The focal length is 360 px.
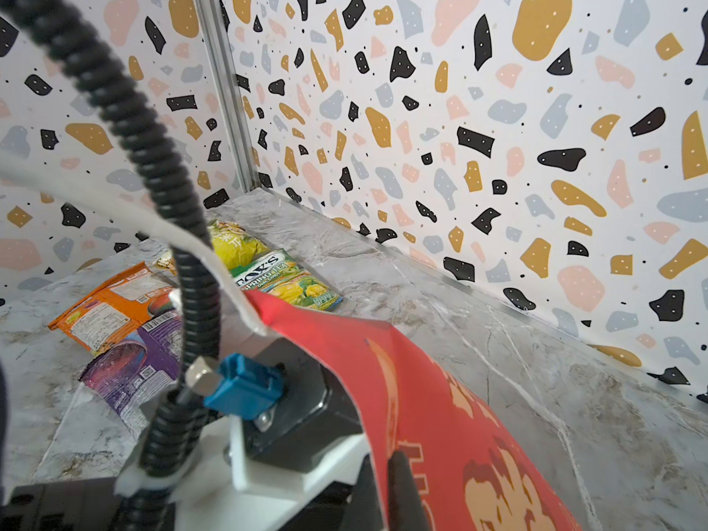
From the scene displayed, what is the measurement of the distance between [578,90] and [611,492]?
14.53 inches

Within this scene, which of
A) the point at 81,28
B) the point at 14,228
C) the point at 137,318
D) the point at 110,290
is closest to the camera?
the point at 81,28

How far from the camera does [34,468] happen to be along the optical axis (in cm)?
38.5

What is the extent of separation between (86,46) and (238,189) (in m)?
0.808

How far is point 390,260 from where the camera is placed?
1.964 ft

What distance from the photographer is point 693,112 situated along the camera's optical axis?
301mm

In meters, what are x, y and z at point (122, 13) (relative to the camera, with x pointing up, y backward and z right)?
(0.368, -0.601, -0.359)

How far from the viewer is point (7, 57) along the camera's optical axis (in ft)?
1.765

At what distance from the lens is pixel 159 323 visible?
454 millimetres

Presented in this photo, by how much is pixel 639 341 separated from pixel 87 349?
27.56 inches

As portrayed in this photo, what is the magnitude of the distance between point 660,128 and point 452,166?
9.21 inches

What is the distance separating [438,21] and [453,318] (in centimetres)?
34.7

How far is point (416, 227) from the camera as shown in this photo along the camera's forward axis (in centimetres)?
59.3

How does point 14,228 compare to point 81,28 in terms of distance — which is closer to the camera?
point 81,28

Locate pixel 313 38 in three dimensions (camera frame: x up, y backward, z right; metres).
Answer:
(0.324, -0.561, -0.059)

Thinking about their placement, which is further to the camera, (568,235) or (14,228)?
(14,228)

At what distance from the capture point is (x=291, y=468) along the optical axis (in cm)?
11.6

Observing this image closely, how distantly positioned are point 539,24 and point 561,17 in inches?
0.83

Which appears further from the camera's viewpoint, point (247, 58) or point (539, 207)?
point (247, 58)

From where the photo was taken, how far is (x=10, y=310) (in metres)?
0.565

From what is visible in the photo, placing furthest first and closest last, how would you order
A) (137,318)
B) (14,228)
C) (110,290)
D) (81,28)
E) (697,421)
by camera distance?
(14,228) → (110,290) → (137,318) → (697,421) → (81,28)

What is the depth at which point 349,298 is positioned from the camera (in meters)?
0.536

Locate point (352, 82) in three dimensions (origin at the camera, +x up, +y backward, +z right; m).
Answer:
(0.256, -0.547, 0.000)
